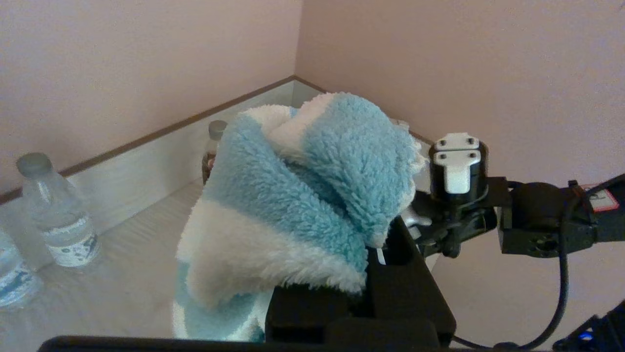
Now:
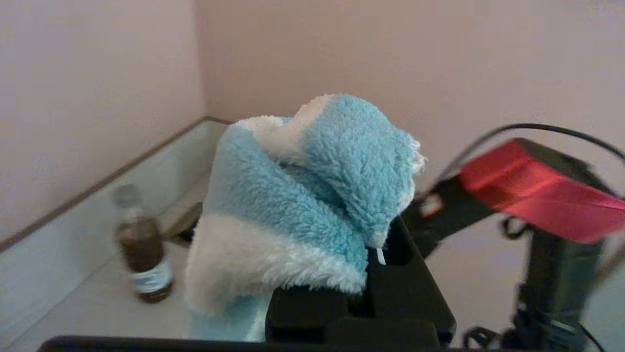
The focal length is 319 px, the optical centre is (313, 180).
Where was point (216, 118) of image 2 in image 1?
[301, 78]
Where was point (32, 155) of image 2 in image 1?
[153, 80]
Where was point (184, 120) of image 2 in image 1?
[275, 75]
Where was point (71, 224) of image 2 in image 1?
[169, 145]
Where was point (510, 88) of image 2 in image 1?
out of view
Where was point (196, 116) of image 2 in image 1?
[286, 74]
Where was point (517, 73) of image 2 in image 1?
out of view
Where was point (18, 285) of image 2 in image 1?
[125, 184]
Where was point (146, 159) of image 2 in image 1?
[236, 103]
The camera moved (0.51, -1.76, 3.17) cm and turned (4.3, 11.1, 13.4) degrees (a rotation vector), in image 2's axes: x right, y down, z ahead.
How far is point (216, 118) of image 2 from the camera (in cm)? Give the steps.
Same point in image 1: (301, 78)
Lens distortion: small
Without the rotation = (301, 78) rotated by (-4.3, -11.1, -13.4) degrees = (218, 114)
Parallax in y = 114 − 118 = -4 px, too small to triangulate
Depth by eye ≈ 83.3 cm
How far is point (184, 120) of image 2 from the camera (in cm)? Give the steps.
Same point in image 1: (275, 75)
Lens distortion: small
Without the rotation = (275, 75) rotated by (-4.3, -11.1, -13.4) degrees = (190, 116)
Parallax in x = 190 − 184 = 6 px, too small to triangulate
Depth by eye ≈ 77.9 cm
